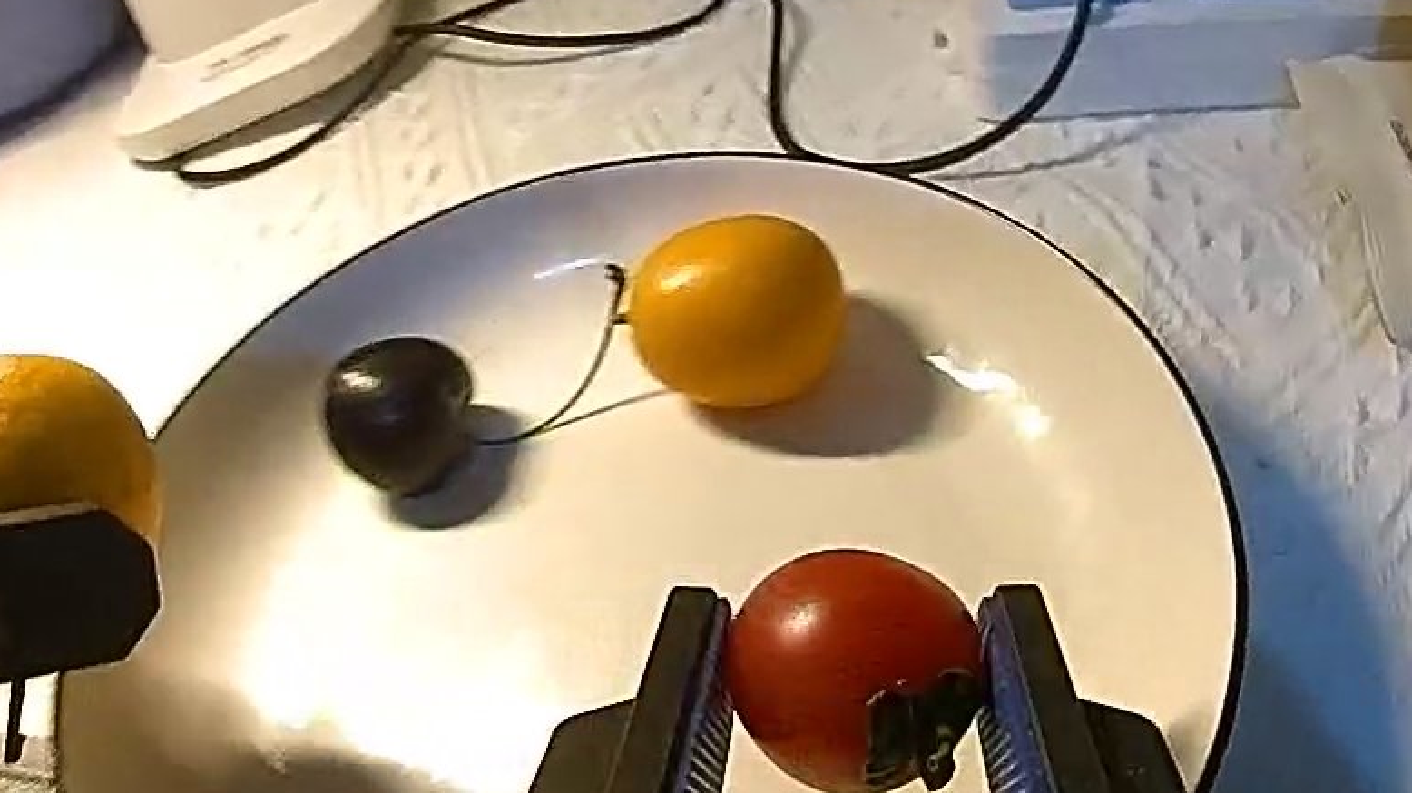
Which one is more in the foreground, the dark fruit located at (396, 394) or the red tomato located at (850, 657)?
the red tomato
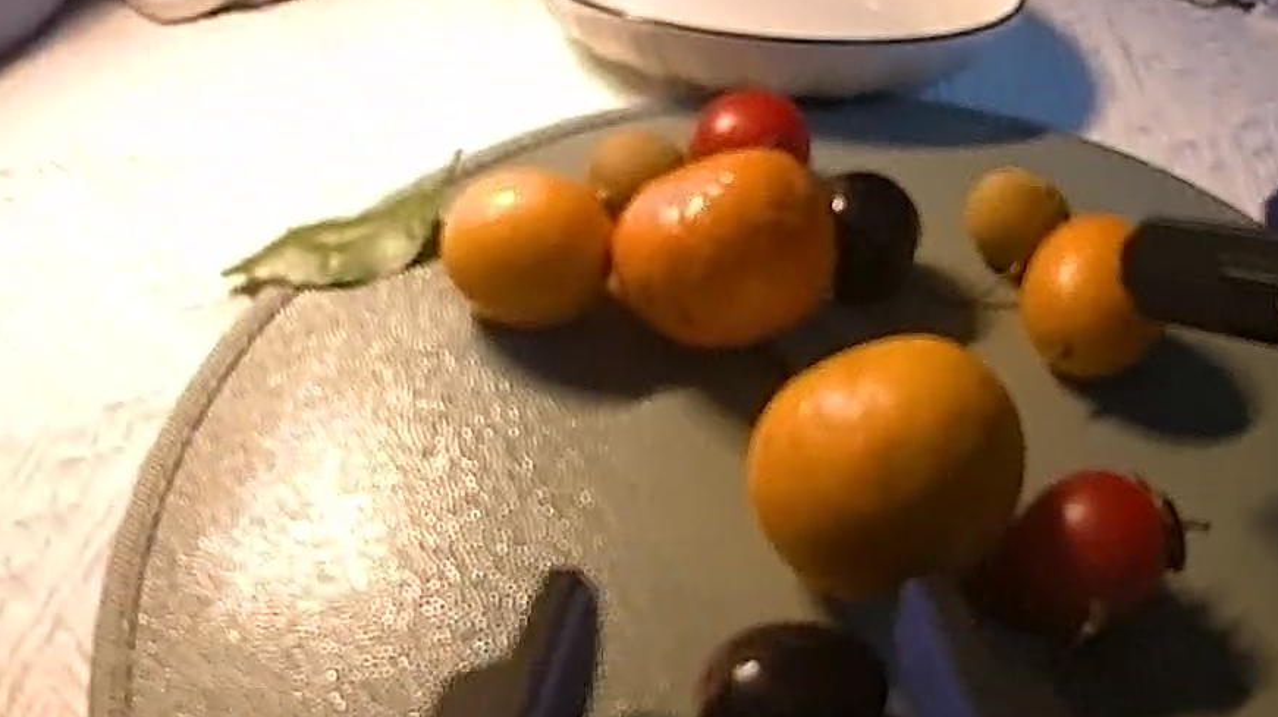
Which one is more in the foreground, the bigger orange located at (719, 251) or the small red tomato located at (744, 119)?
the bigger orange
